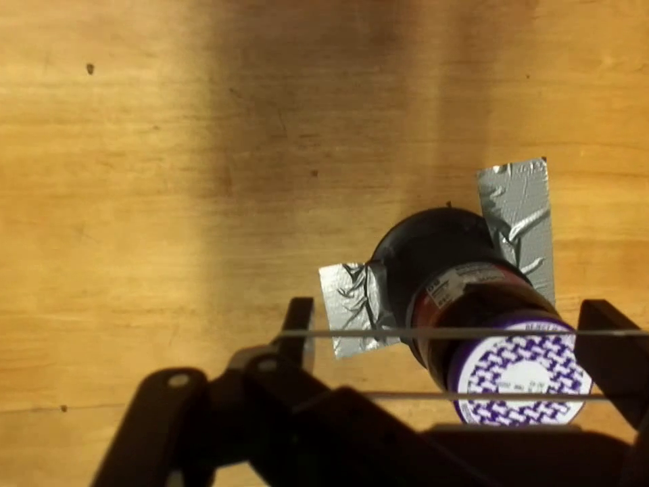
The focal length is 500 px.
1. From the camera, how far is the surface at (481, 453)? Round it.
It's about 9 cm away.
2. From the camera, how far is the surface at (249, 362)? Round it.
It's about 12 cm away.
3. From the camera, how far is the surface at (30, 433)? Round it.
It's about 36 cm away.
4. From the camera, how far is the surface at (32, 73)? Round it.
It's about 30 cm away.
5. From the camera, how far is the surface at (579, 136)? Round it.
It's about 32 cm away.
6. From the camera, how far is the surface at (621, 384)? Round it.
It's about 13 cm away.
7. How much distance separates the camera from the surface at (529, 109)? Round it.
The depth is 32 cm.
